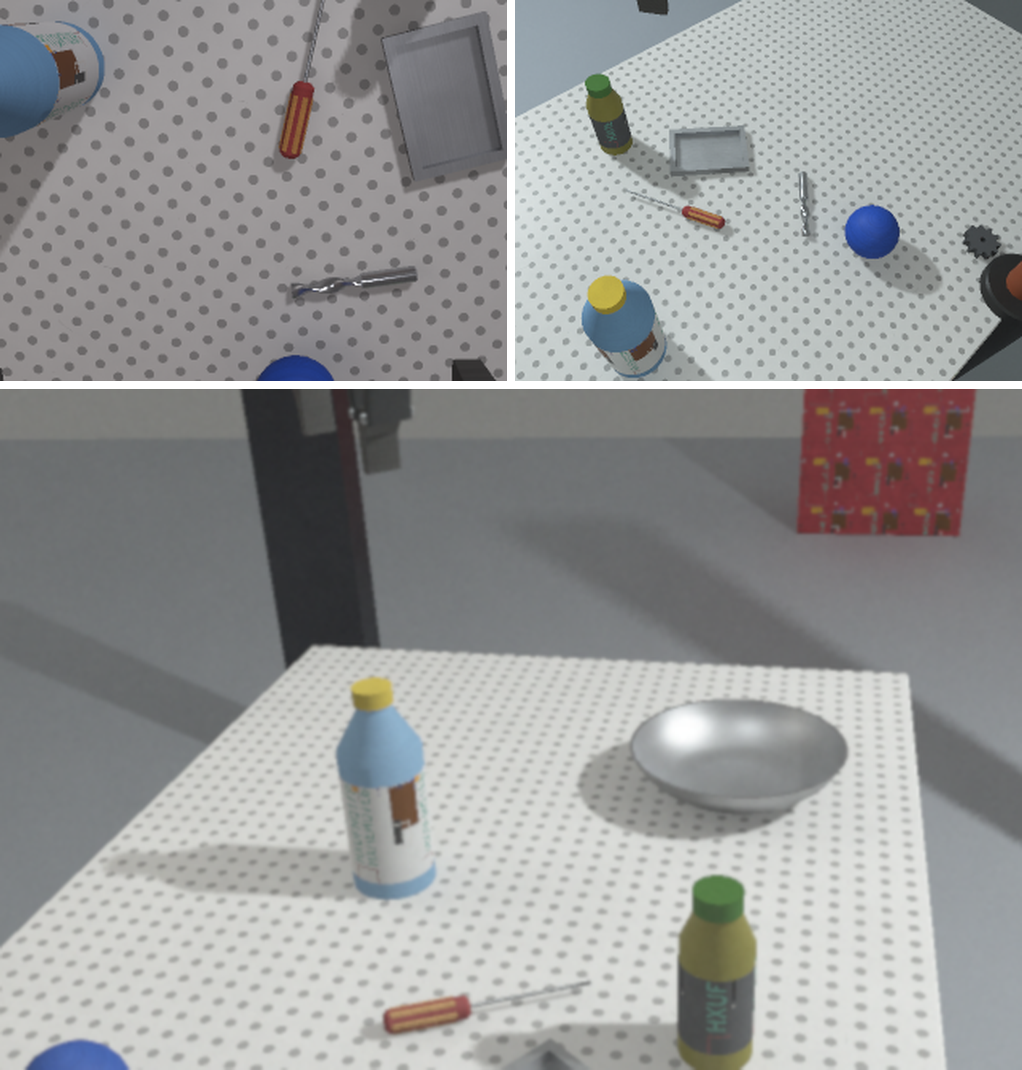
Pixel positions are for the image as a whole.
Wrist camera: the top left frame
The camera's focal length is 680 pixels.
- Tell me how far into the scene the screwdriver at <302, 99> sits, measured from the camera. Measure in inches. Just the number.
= 19.0
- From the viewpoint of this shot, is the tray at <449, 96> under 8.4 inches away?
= no
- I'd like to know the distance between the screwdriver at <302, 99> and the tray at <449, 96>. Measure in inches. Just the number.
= 4.3
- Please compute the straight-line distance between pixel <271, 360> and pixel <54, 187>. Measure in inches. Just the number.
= 8.7
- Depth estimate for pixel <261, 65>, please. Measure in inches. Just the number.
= 19.4
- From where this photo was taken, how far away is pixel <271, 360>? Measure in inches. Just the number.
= 21.9
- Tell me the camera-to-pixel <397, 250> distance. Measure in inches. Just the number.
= 20.7
